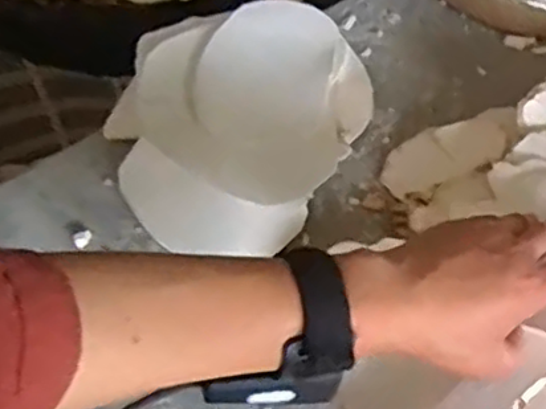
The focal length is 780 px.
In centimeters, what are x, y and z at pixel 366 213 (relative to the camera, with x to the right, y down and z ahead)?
(7.2, 0.7, 59.2)

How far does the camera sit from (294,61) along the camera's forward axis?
0.600 meters

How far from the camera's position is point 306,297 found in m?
0.378

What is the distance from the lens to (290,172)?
1.861ft

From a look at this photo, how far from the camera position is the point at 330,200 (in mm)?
591

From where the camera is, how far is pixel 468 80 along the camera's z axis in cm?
64.7

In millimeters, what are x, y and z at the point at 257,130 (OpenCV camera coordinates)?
(-5, -52, 581)

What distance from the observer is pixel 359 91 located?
2.065 feet

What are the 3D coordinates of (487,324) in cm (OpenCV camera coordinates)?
(11.4, 6.5, 40.4)

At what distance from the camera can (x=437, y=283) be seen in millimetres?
400

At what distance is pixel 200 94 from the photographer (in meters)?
0.608

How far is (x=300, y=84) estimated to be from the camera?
59.1 cm
